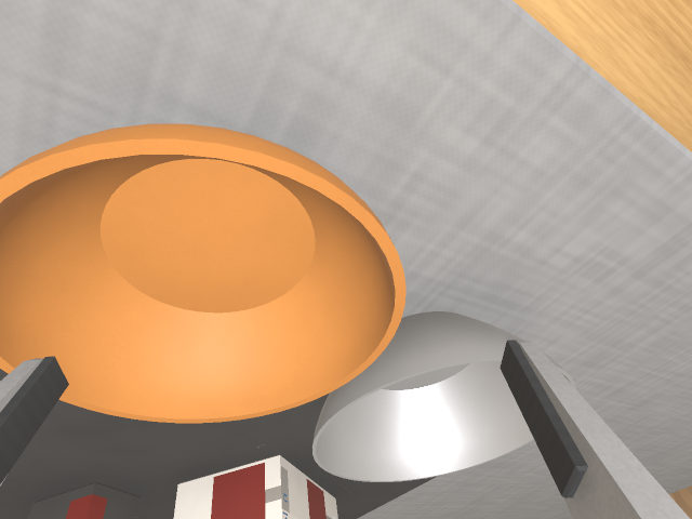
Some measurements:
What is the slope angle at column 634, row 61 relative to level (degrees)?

0°.

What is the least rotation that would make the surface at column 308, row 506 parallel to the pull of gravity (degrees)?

0°.

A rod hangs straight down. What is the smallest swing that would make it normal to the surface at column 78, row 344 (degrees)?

61°.

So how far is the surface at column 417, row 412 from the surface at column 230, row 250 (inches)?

6.2 in.

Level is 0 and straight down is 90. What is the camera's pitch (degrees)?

45°.

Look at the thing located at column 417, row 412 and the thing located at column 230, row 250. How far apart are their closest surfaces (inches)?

0.2 in.

